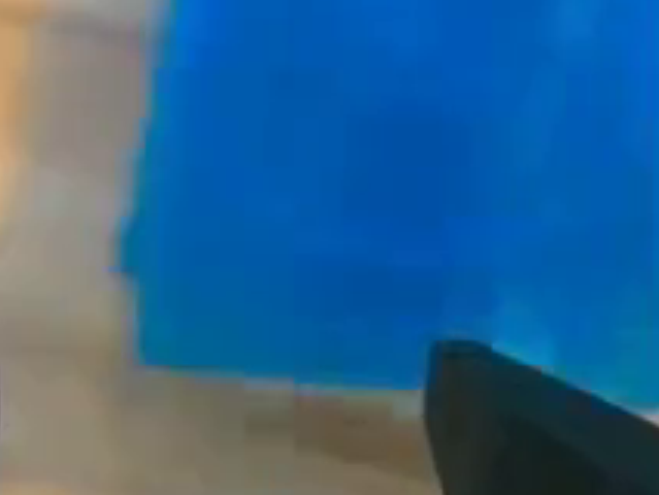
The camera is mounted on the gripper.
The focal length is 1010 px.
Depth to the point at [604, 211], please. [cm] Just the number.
27.8
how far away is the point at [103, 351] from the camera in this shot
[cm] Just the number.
30.3
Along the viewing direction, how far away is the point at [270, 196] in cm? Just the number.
27.5
